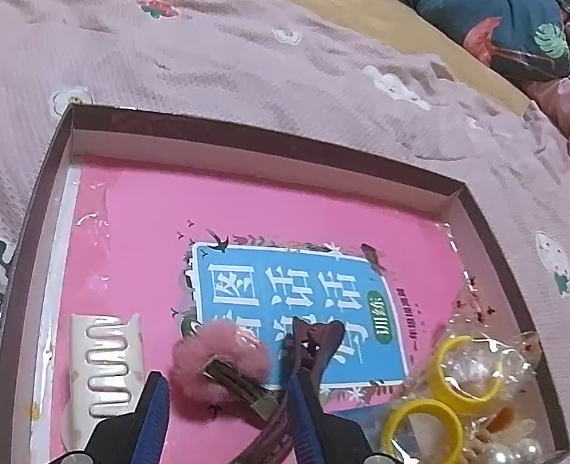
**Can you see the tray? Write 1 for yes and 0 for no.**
1

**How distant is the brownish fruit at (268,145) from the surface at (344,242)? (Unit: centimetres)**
This image doesn't seem to have a brownish fruit in it.

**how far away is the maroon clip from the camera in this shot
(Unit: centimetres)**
18.0 cm

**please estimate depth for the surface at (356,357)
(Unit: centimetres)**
22.1 cm

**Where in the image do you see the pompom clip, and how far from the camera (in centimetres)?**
(222,369), 15.6 cm

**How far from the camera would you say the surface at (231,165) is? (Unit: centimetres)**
27.1 cm

